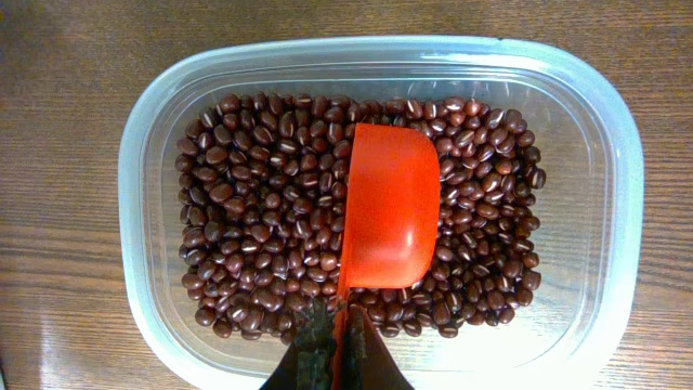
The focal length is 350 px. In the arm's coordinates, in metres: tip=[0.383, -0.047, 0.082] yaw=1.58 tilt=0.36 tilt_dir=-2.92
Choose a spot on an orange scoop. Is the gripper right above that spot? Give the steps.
Orange scoop: pixel (393, 195)
Going straight down, the gripper lands at: (357, 248)
Offset right in the image ≈ 0.014 m
Offset up in the image ≈ 0.034 m
Image right, in the arm's axes = (cos(yaw), sin(yaw)) = (cos(1.58), sin(1.58)) = (-0.009, 1.000)
Image up, in the arm's axes = (-sin(yaw), cos(yaw)) = (-1.000, -0.009)
Move = offset right × image right + offset up × image up = 0.014 × (-0.009, 1.000) + 0.034 × (-1.000, -0.009) = (-0.034, 0.014) m
Goal = tip + move = (0.383, -0.047) + (-0.034, 0.014) = (0.349, -0.033) m
Length of the move = √((-0.034)² + 0.014²) = 0.037 m
Lined up (within 0.02 m)? 0.037 ≥ 0.02, so no
